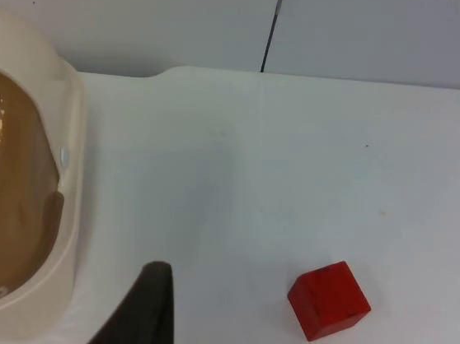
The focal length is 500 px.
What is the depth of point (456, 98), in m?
0.691
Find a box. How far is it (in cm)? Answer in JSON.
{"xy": [68, 155], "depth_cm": 40.1}
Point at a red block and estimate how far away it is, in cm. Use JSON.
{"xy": [328, 300], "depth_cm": 45.1}
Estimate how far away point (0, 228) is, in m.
0.344
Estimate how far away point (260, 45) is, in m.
0.653
